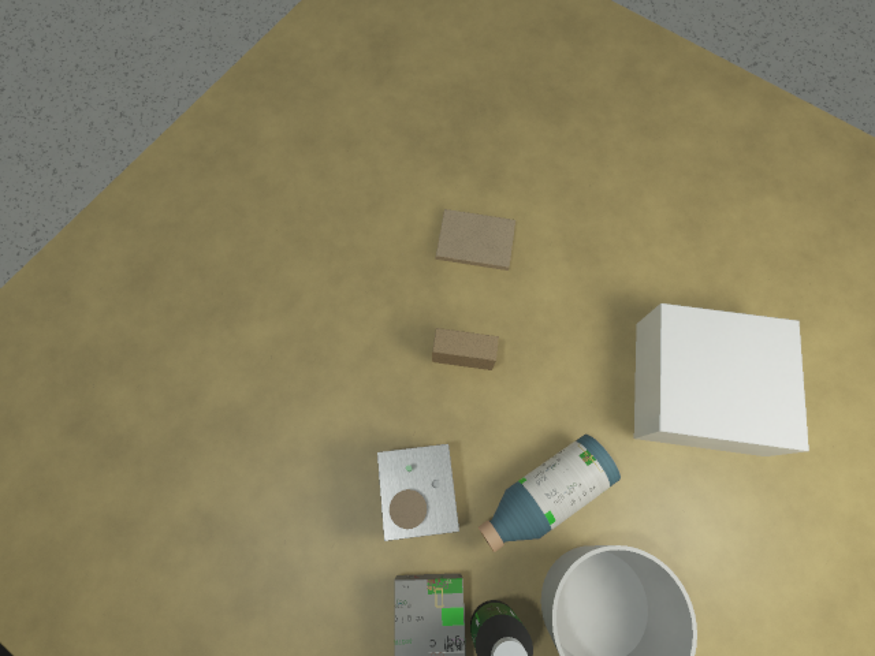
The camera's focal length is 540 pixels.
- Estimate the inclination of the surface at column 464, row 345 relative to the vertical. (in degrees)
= 90
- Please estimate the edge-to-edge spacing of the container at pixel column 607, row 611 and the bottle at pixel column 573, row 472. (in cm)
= 3.0
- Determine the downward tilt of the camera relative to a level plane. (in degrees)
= 72
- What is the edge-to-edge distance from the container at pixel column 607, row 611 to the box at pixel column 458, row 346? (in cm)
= 21.3
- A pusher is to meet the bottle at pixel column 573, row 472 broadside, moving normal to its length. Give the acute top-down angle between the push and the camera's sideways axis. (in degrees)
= 55
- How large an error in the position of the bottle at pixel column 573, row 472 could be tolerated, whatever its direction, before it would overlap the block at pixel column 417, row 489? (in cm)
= 2.1
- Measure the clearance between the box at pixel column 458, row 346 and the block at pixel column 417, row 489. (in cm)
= 9.9
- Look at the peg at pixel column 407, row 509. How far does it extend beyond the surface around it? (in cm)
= 1.0
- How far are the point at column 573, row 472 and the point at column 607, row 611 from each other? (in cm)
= 15.6
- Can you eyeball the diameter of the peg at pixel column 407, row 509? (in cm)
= 3.8
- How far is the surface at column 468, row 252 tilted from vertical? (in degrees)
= 89
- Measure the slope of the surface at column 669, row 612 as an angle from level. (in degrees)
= 85
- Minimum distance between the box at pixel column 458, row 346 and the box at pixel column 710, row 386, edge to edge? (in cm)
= 17.3
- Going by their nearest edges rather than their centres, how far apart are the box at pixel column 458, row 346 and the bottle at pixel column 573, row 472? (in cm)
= 12.0
